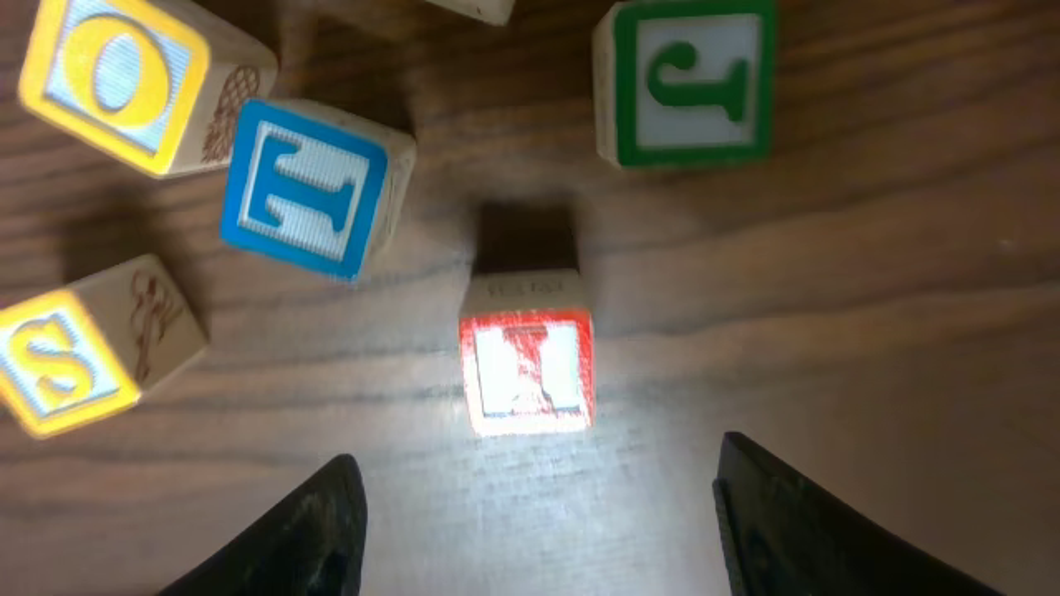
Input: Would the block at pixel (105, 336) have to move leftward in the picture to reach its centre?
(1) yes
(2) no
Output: 2
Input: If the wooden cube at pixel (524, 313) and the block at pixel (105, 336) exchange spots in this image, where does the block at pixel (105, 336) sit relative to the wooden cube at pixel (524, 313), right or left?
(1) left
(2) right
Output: 2
